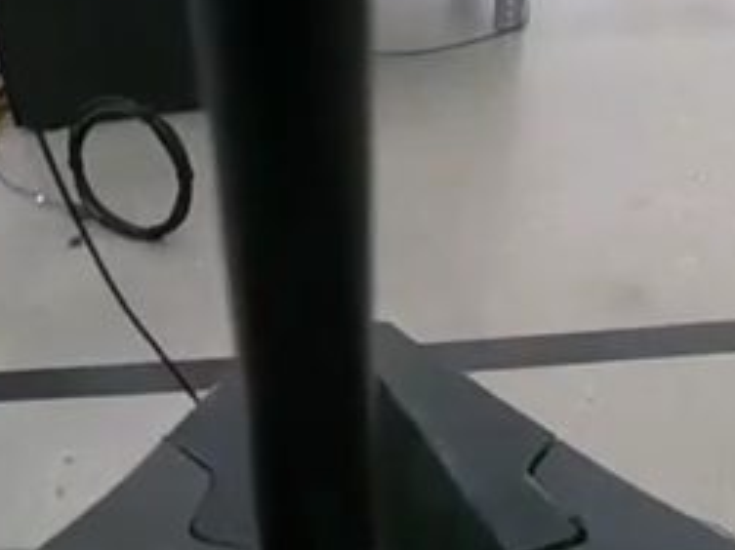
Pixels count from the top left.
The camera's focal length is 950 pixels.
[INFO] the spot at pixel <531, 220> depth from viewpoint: 1.9 meters
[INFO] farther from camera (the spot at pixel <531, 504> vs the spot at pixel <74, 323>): The spot at pixel <74, 323>
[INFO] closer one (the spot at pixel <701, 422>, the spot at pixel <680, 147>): The spot at pixel <701, 422>
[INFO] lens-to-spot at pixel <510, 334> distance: 1.7 meters
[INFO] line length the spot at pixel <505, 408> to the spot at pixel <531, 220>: 1.8 meters
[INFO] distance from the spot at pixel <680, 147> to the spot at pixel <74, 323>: 1.3 meters
